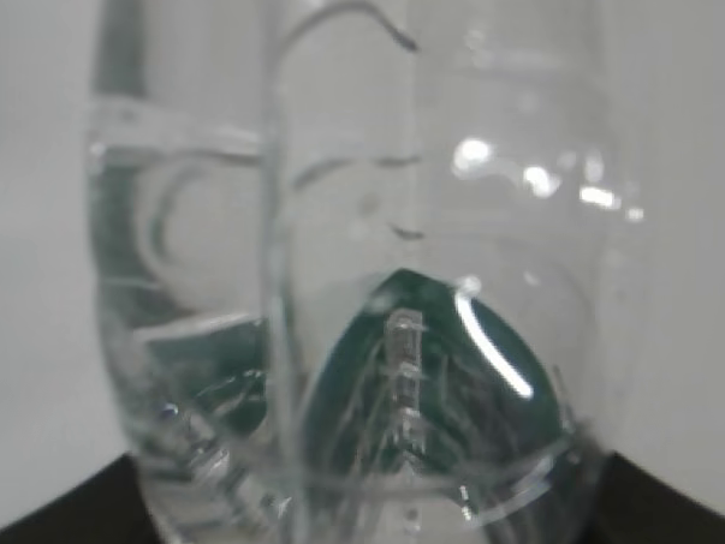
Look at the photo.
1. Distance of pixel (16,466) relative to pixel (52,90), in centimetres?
15.6cm
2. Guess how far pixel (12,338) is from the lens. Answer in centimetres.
23.9cm
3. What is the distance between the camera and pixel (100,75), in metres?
0.264m
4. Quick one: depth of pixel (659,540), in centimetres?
6.2cm
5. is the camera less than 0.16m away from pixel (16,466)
nope
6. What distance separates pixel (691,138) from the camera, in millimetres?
286mm
